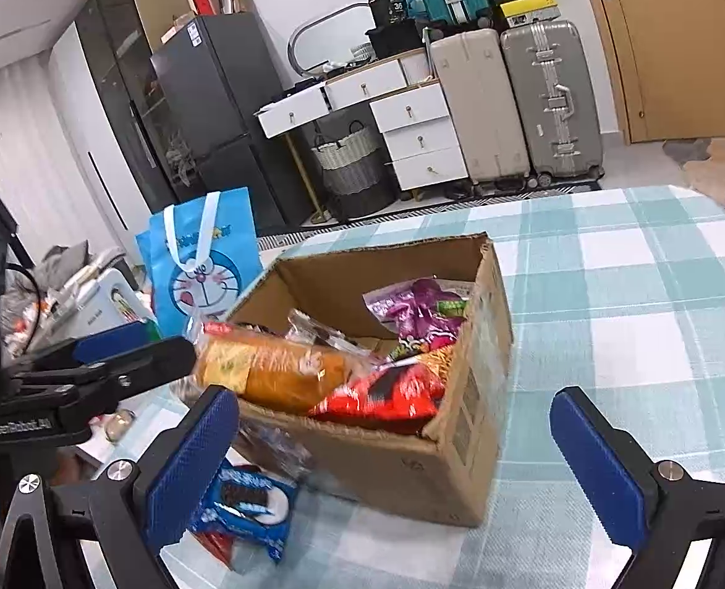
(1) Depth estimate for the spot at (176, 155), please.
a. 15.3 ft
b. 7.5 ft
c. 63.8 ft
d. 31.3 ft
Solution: b.
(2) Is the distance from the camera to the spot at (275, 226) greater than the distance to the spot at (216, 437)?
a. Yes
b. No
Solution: a.
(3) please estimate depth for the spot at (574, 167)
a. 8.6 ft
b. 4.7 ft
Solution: b.
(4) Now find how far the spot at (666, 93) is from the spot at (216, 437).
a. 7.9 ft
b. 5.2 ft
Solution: a.
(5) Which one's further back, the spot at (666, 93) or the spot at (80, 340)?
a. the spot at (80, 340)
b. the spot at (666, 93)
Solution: b.
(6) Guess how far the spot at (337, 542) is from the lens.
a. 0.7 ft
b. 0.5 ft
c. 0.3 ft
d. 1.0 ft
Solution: a.
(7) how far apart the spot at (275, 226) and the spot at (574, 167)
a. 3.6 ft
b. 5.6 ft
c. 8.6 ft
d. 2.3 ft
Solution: b.
